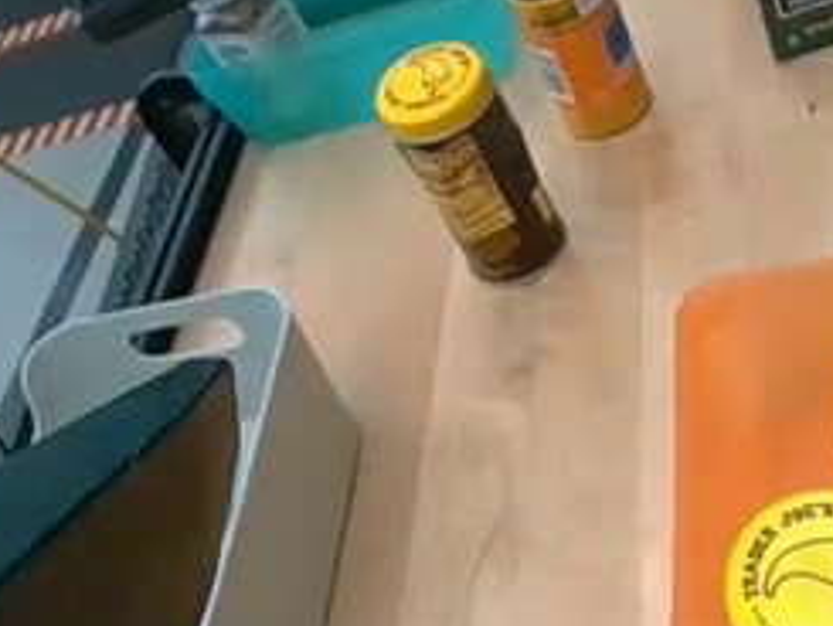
Operator: Work out the camera-relative left/right, up/down and forward/back move that takes the yellow lid at 821,624 to the spot where the yellow-lidded jar at 443,103 is. Answer in mm.
Robot: 85 millimetres left / 138 millimetres up / 200 millimetres forward
Operator: Is the yellow-lidded jar at 443,103 too wide to fit between gripper fingers that open to 79 millimetres? Yes or no?
Robot: no
